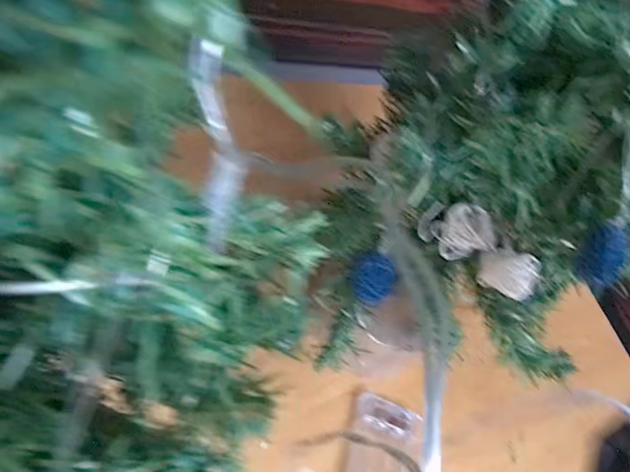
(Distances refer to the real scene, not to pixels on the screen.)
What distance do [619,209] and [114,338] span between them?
26.3 cm

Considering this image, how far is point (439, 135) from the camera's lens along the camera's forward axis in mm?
331

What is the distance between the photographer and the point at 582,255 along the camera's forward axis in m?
0.316

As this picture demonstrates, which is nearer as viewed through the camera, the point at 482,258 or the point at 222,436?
the point at 222,436

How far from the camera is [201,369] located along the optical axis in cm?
19.0

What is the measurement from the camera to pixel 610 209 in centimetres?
31.5

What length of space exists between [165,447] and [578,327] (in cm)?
63.0

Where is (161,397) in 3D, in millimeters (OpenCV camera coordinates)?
(-42, 44, 186)

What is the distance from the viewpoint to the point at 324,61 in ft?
2.350

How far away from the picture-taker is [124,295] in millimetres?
162

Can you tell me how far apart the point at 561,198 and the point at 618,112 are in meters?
0.053

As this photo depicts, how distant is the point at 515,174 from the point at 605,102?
0.056 meters

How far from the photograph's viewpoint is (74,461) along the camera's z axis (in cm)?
17.4

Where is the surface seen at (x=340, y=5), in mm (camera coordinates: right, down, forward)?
(32, -224, 651)

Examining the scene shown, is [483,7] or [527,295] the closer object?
[483,7]

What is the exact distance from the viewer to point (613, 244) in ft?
1.000
